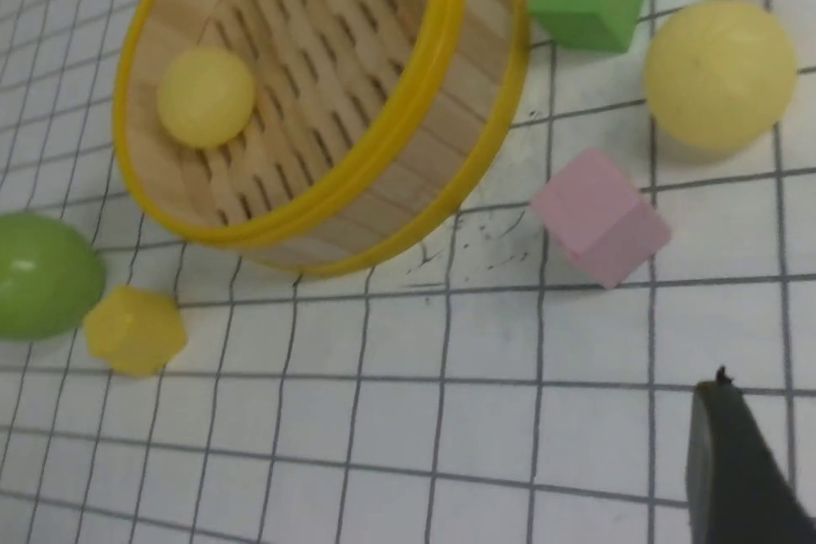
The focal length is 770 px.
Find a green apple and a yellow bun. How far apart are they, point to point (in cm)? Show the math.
Green apple: pixel (25, 293), depth ≈ 43.2 cm
Yellow bun: pixel (720, 67), depth ≈ 26.6 cm
Offset across the image ≈ 35.3 cm
Depth offset = 43.2 − 26.6 = 16.6 cm
Distance = √(offset across the image² + depth offset²) = √(35.3² + 16.6²) = 39.0 cm
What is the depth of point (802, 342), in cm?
26.1
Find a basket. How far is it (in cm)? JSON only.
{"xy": [371, 22], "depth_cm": 38.6}
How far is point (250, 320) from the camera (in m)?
0.41
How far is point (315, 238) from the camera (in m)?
0.34
